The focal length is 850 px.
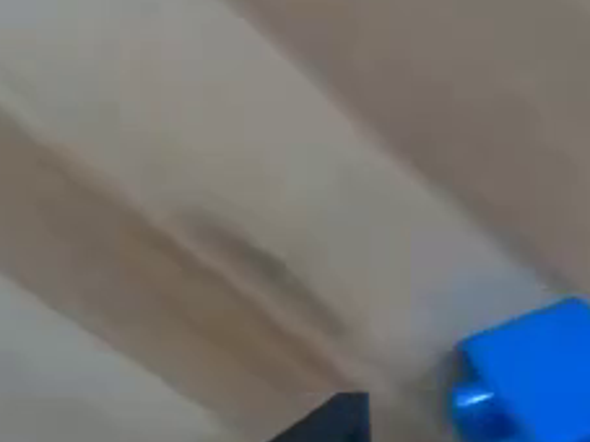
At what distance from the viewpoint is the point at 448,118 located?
4.53 inches

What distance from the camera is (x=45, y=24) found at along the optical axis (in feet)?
0.353

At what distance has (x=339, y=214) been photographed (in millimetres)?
117

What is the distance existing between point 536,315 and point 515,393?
19mm

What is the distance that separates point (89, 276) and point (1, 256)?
0.011 metres

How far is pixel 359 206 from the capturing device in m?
0.117

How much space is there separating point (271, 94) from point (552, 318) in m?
0.051

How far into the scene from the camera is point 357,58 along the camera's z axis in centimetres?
11.2

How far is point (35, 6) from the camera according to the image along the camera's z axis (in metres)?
0.107

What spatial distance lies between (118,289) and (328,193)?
0.099 ft

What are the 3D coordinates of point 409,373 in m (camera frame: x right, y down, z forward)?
(0.017, 0.023, 0.125)

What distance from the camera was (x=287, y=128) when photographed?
0.372ft

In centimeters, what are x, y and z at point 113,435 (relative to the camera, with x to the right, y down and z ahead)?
(-2.5, 3.0, 12.2)

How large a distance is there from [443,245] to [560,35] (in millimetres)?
34

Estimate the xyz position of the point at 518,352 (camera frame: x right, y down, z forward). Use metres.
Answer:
(0.031, 0.018, 0.114)

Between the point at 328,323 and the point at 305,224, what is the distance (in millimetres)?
15

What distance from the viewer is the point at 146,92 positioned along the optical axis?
0.111 metres

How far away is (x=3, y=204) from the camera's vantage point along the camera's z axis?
4.43 inches
